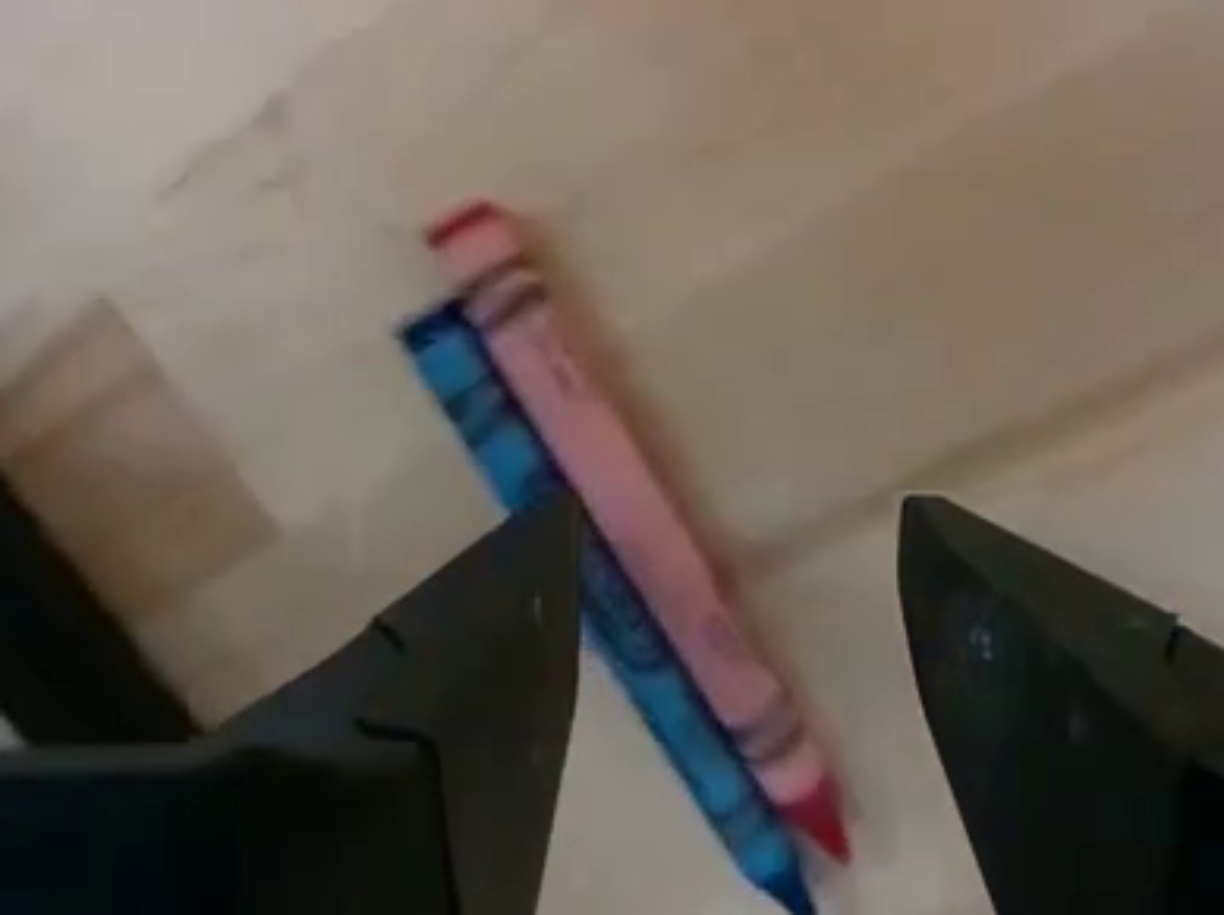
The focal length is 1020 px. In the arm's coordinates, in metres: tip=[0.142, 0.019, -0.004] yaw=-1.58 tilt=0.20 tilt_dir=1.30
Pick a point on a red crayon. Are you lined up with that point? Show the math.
Red crayon: pixel (637, 523)
Where the gripper would land: (755, 500)
Gap right in the picture: about -0.014 m
Gap up in the picture: about -0.003 m
Picture right, in the arm's axes = (cos(yaw), sin(yaw)) = (cos(-1.58), sin(-1.58)) = (-0.009, -1.000)
Picture up, in the arm's axes = (-sin(yaw), cos(yaw)) = (1.000, -0.009)
Move = gap right * picture right + gap up * picture up = -0.014 * (-0.009, -1.000) + (-0.003) * (1.000, -0.009) = (-0.003, 0.014) m
New position = tip + move = (0.142, 0.019) + (-0.003, 0.014) = (0.139, 0.033) m
Length of the move = sqrt((-0.003)^2 + 0.014^2) = 0.014 m
Lined up (within 0.02 m)? 0.014 < 0.02, so yes
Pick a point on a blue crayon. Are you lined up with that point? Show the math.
Blue crayon: pixel (627, 630)
Where the gripper would land: (755, 500)
Gap right in the picture: about -0.015 m
Gap up in the picture: about -0.016 m
Picture right, in the arm's axes = (cos(yaw), sin(yaw)) = (cos(-1.58), sin(-1.58)) = (-0.009, -1.000)
Picture up, in the arm's axes = (-sin(yaw), cos(yaw)) = (1.000, -0.009)
Move = gap right * picture right + gap up * picture up = -0.015 * (-0.009, -1.000) + (-0.016) * (1.000, -0.009) = (-0.016, 0.015) m
New position = tip + move = (0.142, 0.019) + (-0.016, 0.015) = (0.126, 0.034) m
Length of the move = sqrt((-0.016)^2 + 0.015^2) = 0.022 m
Lined up (within 0.02 m)? 0.022 >= 0.02, so no
